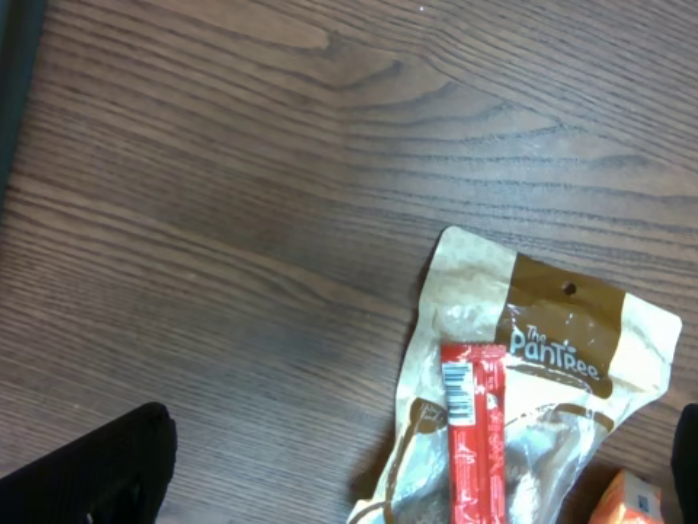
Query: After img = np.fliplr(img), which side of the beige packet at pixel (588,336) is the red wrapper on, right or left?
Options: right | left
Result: right
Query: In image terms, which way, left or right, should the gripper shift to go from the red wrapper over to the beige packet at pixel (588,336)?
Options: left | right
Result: right
